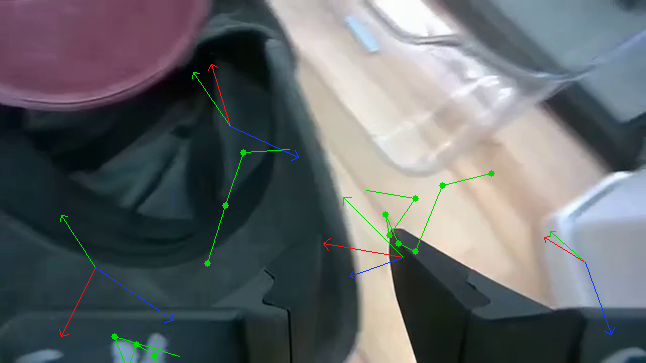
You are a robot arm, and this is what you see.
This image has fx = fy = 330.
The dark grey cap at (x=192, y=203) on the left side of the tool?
yes
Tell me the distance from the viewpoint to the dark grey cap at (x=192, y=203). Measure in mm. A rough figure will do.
183 mm
